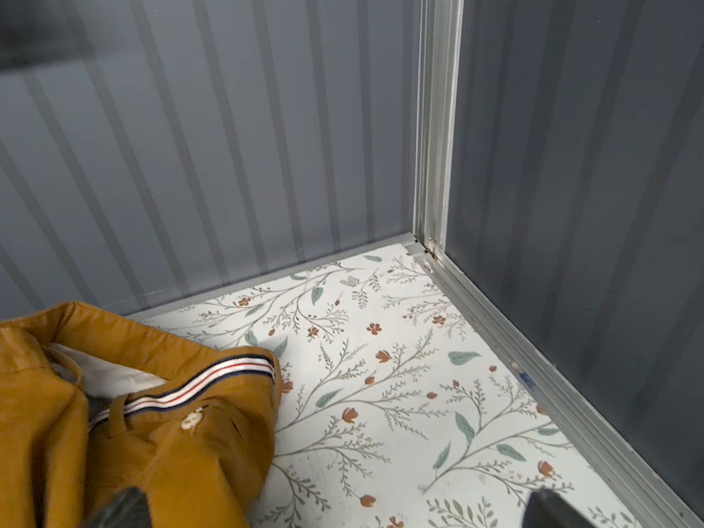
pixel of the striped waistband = x=194, y=384
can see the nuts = N
